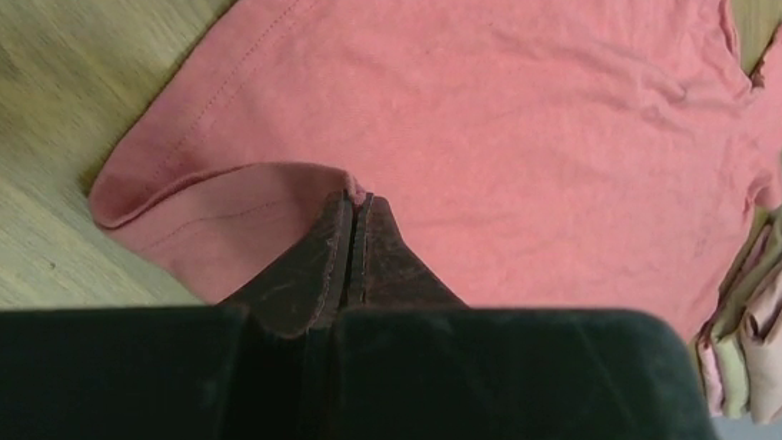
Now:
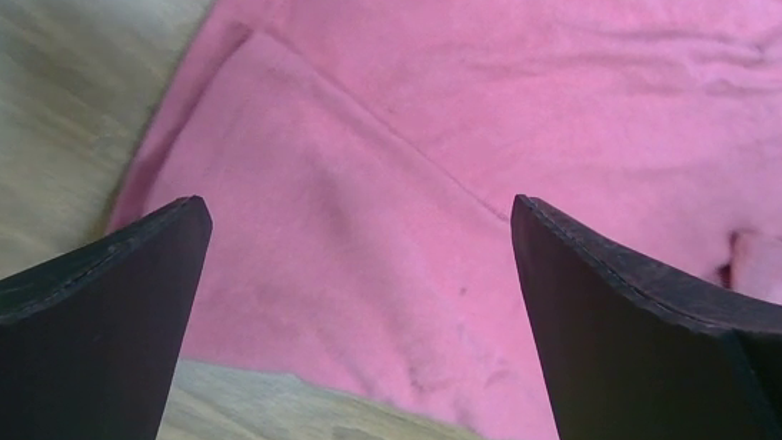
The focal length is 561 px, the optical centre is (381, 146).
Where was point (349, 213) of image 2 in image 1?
[373, 137]
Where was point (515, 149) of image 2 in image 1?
[506, 119]
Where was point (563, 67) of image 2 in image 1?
[554, 58]
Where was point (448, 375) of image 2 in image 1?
hidden
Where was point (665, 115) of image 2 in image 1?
[611, 125]
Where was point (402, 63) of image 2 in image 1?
[446, 10]
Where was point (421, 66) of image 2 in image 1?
[458, 18]
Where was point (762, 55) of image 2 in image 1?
[685, 95]
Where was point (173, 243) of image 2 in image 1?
on the gripper
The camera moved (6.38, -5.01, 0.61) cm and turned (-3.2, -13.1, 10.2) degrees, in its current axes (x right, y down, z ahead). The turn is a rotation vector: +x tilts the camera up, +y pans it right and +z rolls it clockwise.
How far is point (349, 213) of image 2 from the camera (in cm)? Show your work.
Match in image 1: (373, 137)
Lens distortion: small
Corrected for the turn = (373, 137) rotated by (3.2, 13.1, -10.2) degrees = (498, 95)
Shift in x = 498 − 349 = 149 px
Pixels from centre = 498 − 381 = 117 px
Depth = (focal length × move right − pixels from centre × move ahead) / shift = (561 × 6.38 − 117 × 0.61) / 149 = (3579.18 − 71.37) / 149 = 3507.81 / 149 = 23.5 cm
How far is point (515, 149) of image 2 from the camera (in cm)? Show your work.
Match in image 1: (506, 119)
Lens distortion: small
Corrected for the turn = (506, 119) rotated by (3.2, 13.1, -10.2) degrees = (640, 48)
Shift in x = 640 − 515 = 125 px
Pixels from centre = 640 − 381 = 259 px
Depth = (focal length × move right − pixels from centre × move ahead) / shift = (561 × 6.38 − 259 × 0.61) / 125 = (3579.18 − 157.99) / 125 = 3421.19 / 125 = 27.4 cm
